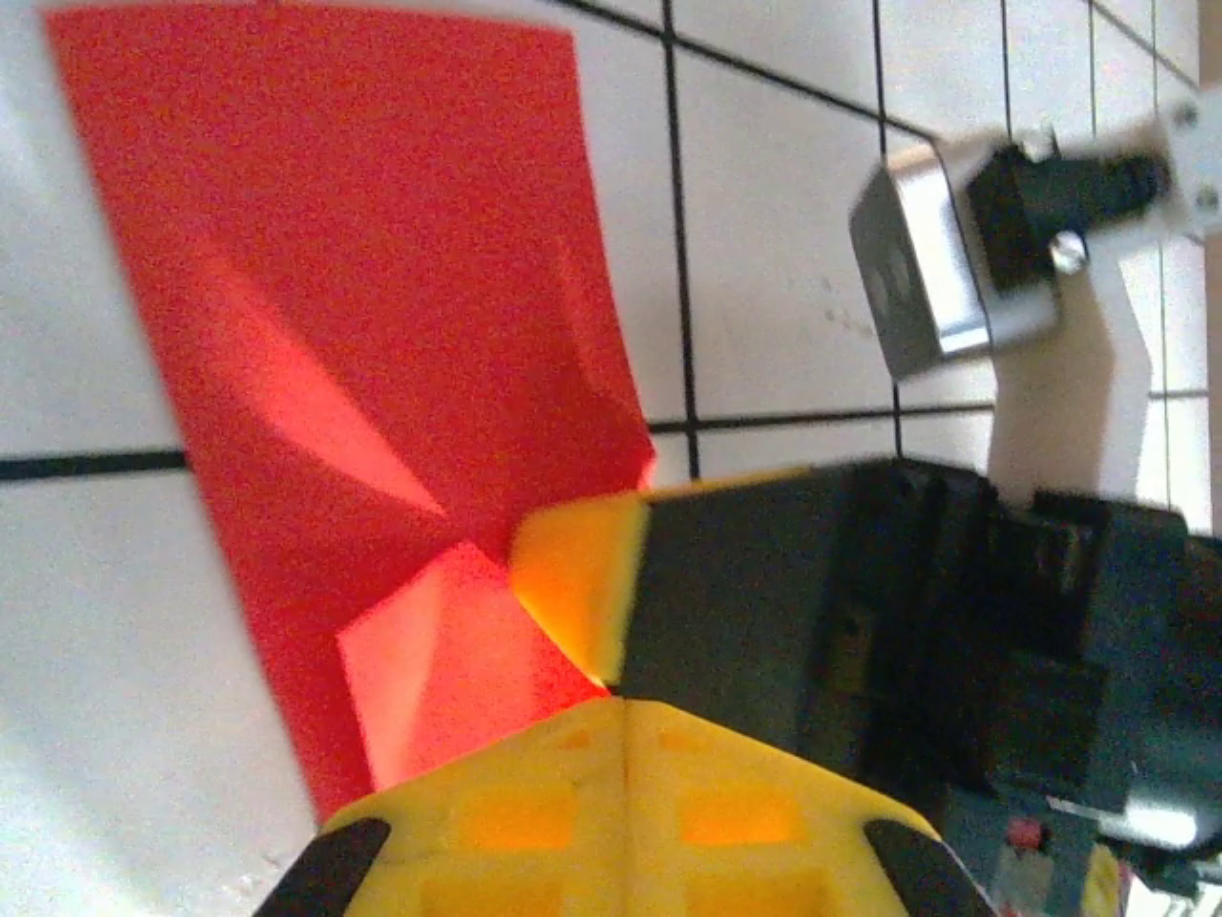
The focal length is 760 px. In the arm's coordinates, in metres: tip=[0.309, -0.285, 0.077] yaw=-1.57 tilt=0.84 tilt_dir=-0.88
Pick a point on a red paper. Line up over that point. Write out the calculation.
Red paper: at (350, 195)
Where the gripper would land: (386, 650)
Offset right in the picture: about -0.009 m
Offset up in the picture: about 0.086 m
Picture right, in the arm's axes = (cos(yaw), sin(yaw)) = (cos(-1.57), sin(-1.57)) = (0.001, -1.000)
Picture up, in the arm's axes = (-sin(yaw), cos(yaw)) = (1.000, 0.001)
Move = offset right * picture right + offset up * picture up = -0.009 * (0.001, -1.000) + 0.086 * (1.000, 0.001) = (0.086, 0.009) m
Target = tip + move = (0.309, -0.285) + (0.086, 0.009) = (0.395, -0.276) m
Distance to move = sqrt(0.086^2 + 0.009^2) = 0.086 m
Already lined up (within 0.02 m)? 0.086 >= 0.02, so no
